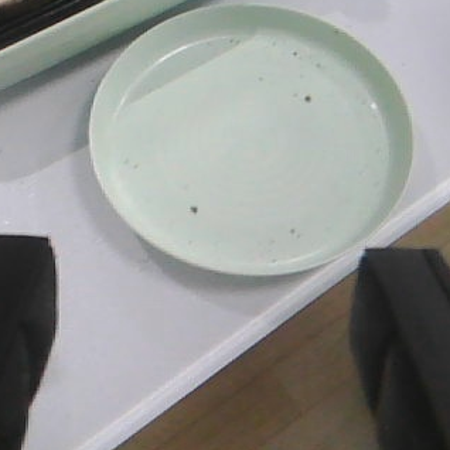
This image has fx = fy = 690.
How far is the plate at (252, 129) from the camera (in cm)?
38.8
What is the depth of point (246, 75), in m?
0.430
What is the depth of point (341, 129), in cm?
40.9
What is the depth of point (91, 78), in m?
0.436
